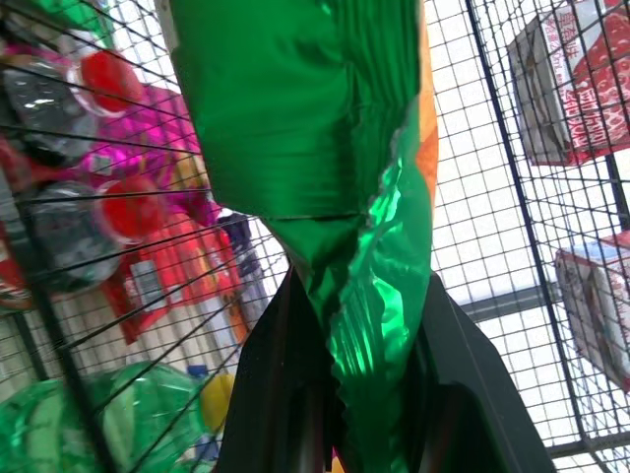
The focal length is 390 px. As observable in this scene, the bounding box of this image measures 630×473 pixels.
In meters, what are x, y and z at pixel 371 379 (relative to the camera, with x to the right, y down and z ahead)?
(0.009, 0.023, 0.061)

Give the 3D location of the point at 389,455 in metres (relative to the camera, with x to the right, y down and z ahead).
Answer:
(0.013, 0.037, 0.064)

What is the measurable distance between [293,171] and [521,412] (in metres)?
0.050

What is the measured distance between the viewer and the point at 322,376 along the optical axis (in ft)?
0.194

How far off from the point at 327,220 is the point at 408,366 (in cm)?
2.6

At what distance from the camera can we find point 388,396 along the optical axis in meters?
0.061

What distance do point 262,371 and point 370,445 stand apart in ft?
0.075

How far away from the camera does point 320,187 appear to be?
6.0 cm

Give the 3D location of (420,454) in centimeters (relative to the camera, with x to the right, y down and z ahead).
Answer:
(1.7, 3.5, 6.1)

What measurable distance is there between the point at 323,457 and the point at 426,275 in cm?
3.3

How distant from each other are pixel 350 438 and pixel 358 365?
0.014 metres

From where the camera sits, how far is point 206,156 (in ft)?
0.211

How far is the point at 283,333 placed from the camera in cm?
6.3

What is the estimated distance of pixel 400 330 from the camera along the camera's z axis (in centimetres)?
6.0

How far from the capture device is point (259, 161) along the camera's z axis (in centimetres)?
6.1

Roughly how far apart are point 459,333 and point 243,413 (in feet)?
0.116

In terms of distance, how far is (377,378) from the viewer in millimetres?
61

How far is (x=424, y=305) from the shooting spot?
0.066 metres
